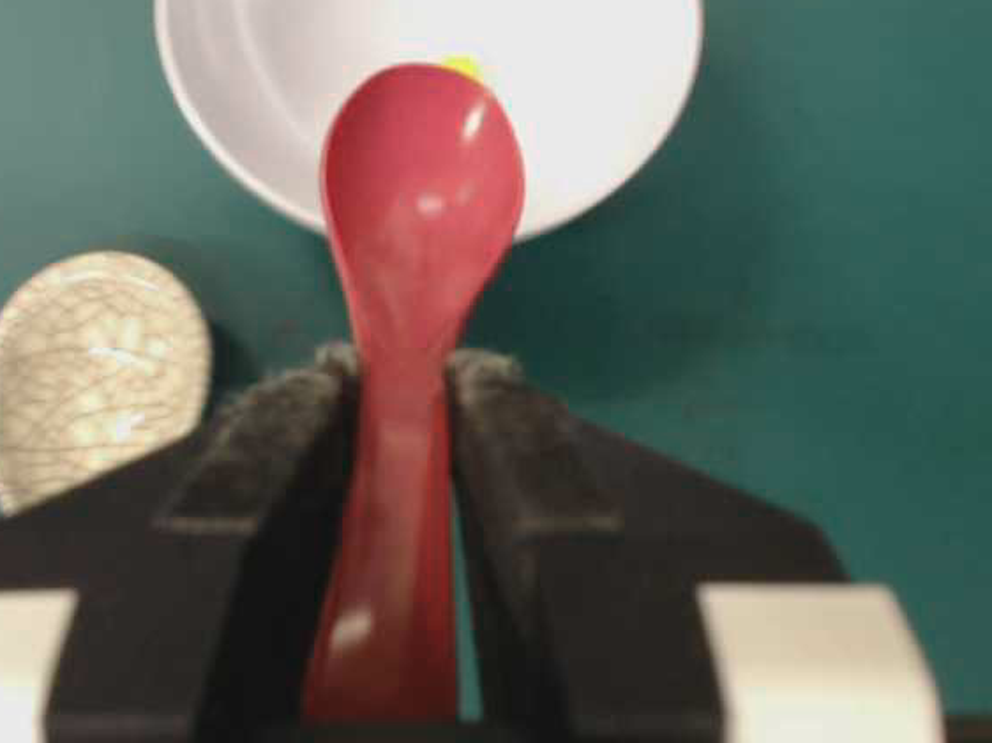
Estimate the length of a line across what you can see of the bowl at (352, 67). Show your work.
True size ≈ 14.8 cm
Edge pixels: (163, 67), (696, 67)
Size in pixels = 696 − 163 = 533 px
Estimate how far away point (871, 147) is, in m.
0.392
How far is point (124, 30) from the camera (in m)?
0.394
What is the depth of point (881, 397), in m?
0.365
